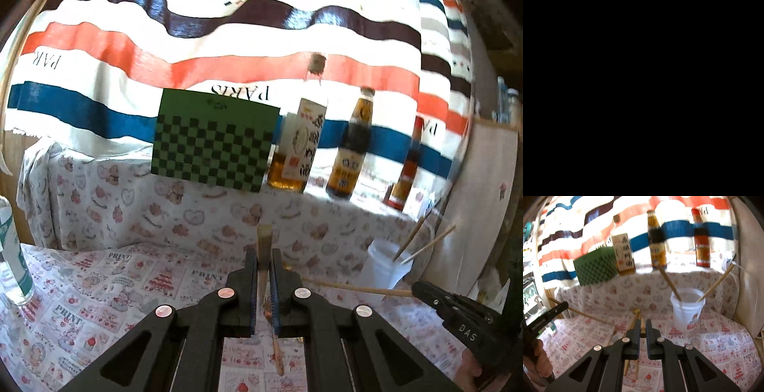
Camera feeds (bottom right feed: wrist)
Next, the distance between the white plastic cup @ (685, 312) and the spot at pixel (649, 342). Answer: 15.8 cm
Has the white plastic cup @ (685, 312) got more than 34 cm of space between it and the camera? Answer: no
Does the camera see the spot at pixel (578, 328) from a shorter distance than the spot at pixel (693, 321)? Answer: no
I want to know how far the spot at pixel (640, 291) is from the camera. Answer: 33.5 cm
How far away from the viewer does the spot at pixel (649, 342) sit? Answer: 7.4 cm
